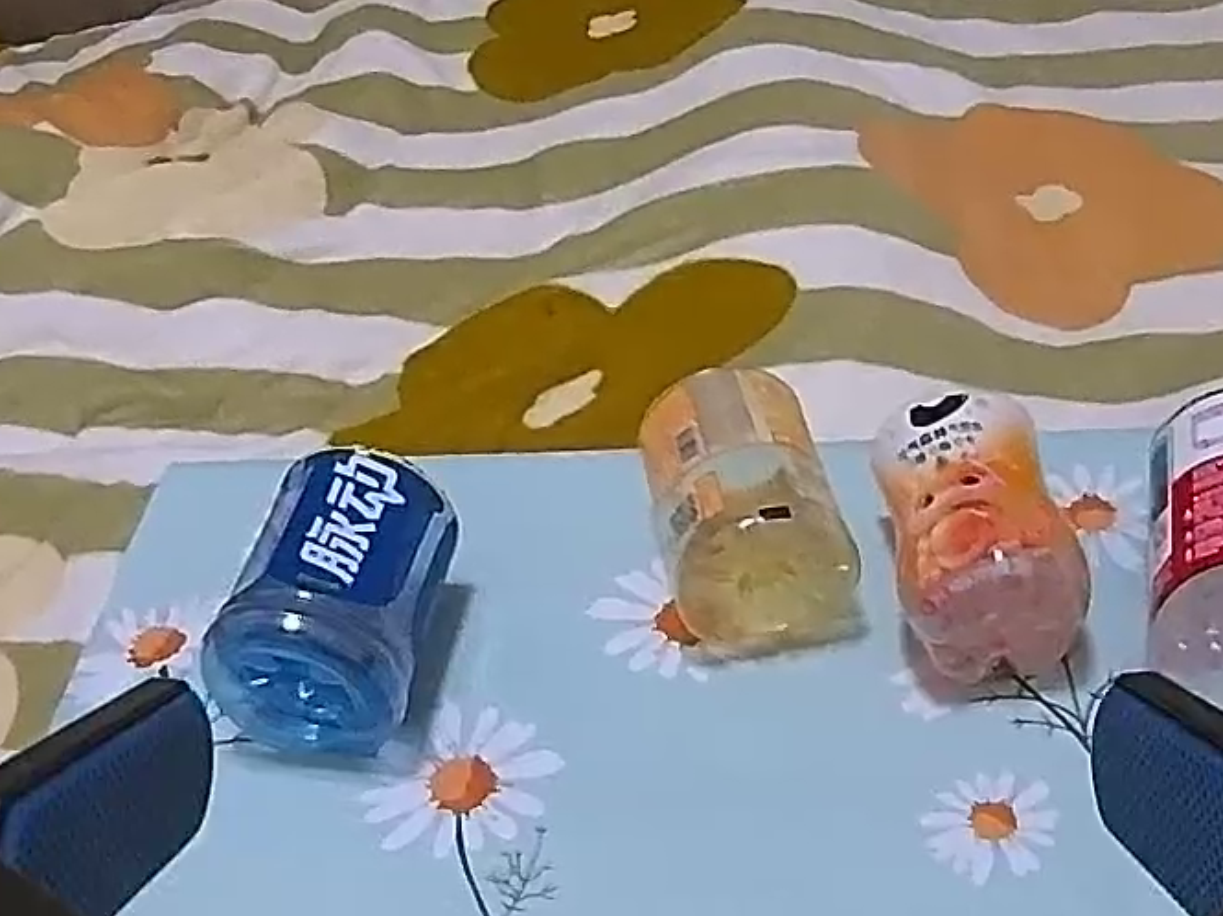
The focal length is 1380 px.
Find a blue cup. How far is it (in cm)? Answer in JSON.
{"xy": [335, 598], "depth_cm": 39.9}
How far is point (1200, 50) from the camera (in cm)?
116.3
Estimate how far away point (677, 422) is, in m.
0.463
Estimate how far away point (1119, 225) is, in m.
0.957
